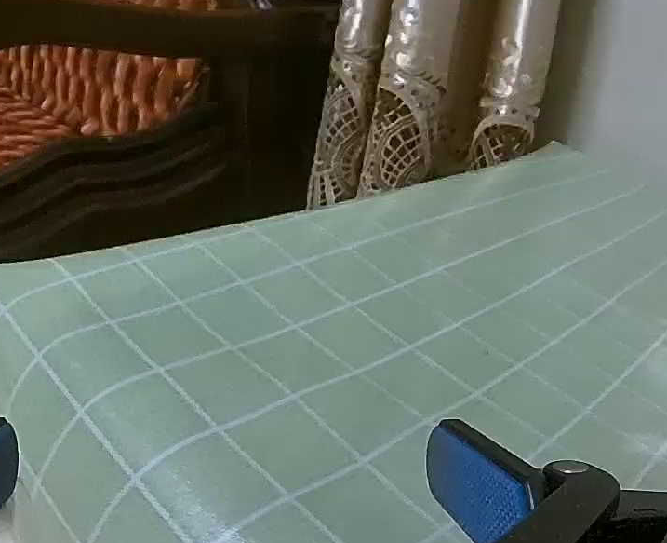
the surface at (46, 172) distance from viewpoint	62 centimetres.
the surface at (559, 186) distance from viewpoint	51 centimetres.
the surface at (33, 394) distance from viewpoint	24 centimetres.
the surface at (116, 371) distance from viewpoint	24 centimetres.
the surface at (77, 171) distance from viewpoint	65 centimetres.
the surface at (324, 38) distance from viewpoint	69 centimetres.
